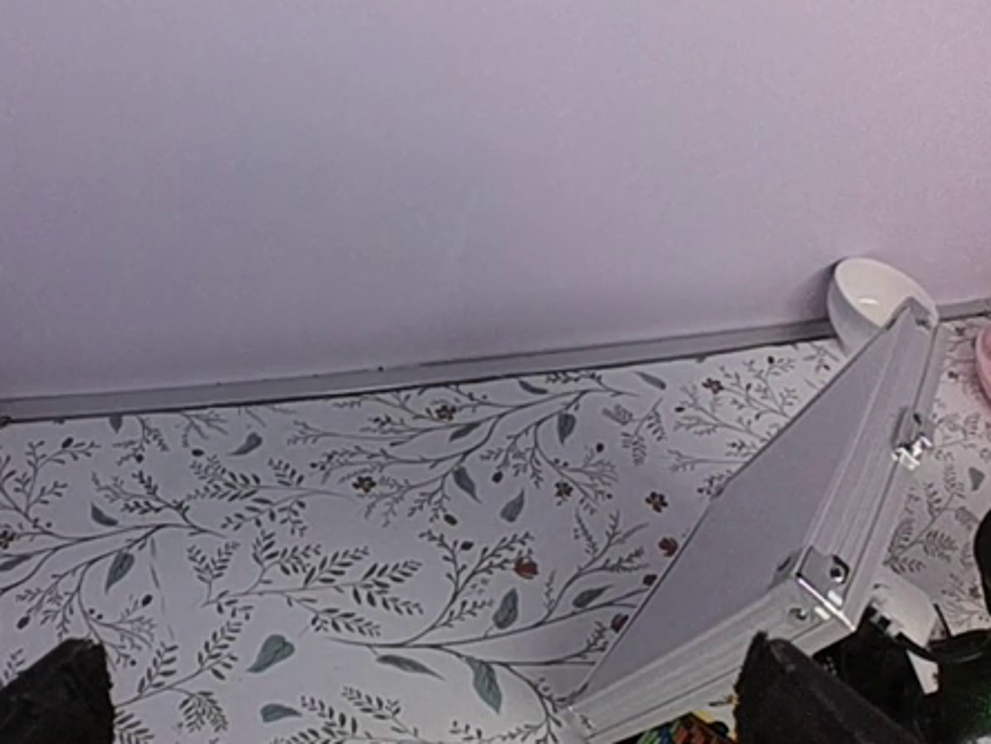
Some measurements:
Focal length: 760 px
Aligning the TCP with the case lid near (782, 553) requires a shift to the right.
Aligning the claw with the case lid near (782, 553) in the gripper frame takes 12.8 cm to the right and 9.6 cm down.
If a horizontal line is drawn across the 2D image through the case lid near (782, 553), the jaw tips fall below it.
